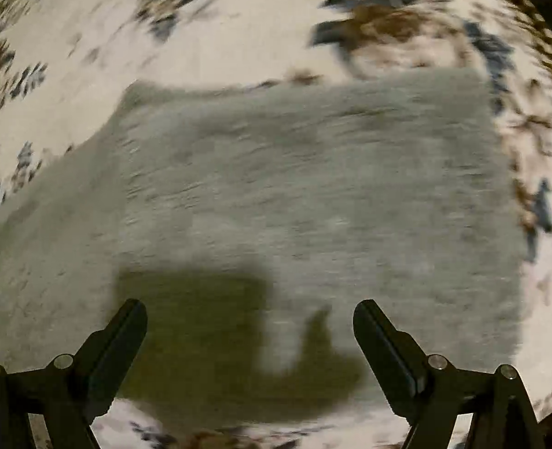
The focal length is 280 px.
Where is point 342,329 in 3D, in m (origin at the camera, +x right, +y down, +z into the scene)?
(0.051, 0.078, 0.198)

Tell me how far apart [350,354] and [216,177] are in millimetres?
172

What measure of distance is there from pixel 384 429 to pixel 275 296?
0.646ft

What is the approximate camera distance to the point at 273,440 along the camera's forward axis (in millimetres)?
222

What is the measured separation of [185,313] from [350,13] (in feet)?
1.05

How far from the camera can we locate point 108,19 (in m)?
0.23

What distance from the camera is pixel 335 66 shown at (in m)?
0.22

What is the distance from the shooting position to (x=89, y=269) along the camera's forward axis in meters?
0.20

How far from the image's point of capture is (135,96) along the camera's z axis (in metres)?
0.21

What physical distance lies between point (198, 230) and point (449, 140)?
214 mm

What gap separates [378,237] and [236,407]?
0.607ft

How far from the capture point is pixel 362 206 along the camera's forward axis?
200 millimetres

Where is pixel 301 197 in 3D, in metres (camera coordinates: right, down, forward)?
(0.018, -0.019, 0.203)

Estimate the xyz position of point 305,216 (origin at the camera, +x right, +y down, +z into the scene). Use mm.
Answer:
(21, -6, 203)

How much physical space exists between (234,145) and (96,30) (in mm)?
258

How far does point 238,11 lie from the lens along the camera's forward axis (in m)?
0.22

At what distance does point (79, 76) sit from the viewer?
0.23m

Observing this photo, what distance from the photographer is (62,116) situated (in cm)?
21.9
